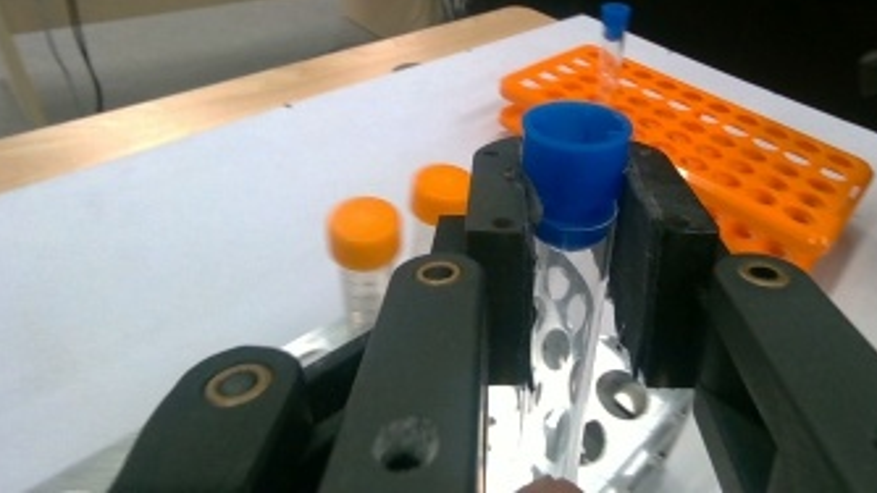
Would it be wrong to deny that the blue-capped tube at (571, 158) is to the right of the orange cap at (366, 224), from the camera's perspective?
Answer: Yes
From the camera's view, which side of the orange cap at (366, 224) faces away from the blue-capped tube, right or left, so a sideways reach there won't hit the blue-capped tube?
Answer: Left
